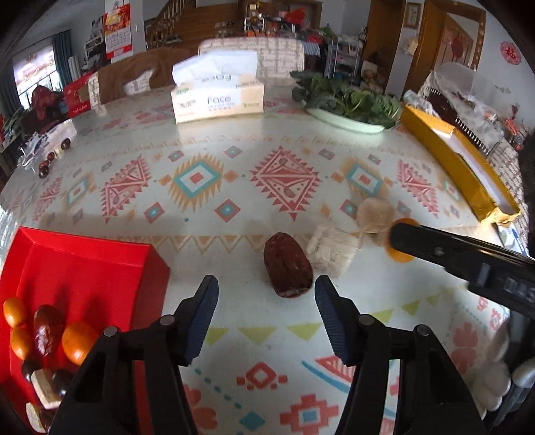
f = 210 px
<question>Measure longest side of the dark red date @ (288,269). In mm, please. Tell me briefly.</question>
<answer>I'd say 43 mm.</answer>
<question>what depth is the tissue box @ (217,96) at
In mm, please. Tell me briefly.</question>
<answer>Approximately 251 mm.</answer>
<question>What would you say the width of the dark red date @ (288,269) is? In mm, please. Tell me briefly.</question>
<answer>26 mm</answer>
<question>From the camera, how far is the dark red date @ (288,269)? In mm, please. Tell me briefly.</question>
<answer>121 mm, roughly.</answer>
